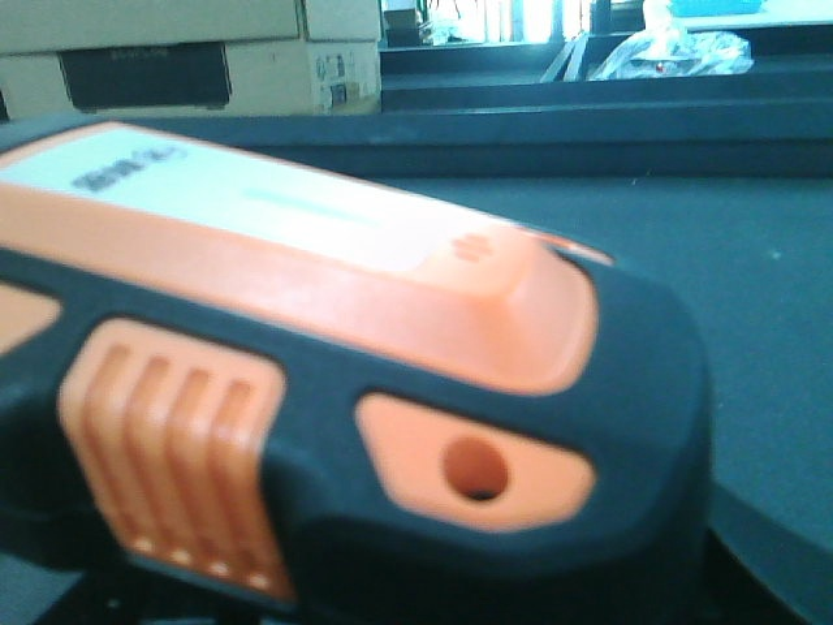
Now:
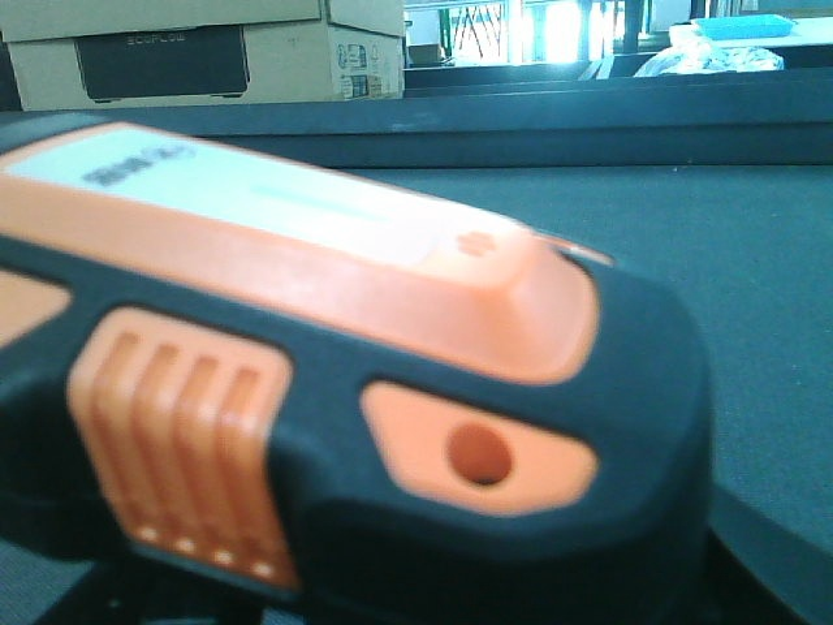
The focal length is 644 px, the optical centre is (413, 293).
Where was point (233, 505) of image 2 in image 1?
moved
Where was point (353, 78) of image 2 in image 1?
[332, 88]
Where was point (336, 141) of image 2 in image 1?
[318, 152]
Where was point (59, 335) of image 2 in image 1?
moved
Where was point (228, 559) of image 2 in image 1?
moved
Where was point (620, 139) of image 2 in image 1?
[584, 153]
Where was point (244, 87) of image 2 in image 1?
[226, 99]
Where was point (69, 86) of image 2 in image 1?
[55, 97]
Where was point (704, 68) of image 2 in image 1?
[672, 55]
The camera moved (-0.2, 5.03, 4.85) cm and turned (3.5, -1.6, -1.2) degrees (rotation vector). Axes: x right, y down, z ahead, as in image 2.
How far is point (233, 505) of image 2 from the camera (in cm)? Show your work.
In image 1: it moved, so can't triangulate
Estimated depth: about 6.2 cm
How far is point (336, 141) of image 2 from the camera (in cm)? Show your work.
In image 1: (318, 152)
Lens distortion: small
Without the rotation = (318, 152) rotated by (-3.5, 1.6, 1.2) degrees = (340, 191)
Disparity in y = 191 - 141 = 50 px
Pixels from centre = 191 - 293 = -102 px
Depth = (focal length * move down - pixels from centre * move ahead) / disparity = (644 * 5.03 - (-102) * 4.85) / 50 = (3239.32 - (-494.7)) / 50 = 3734.02 / 50 = 74.7 cm
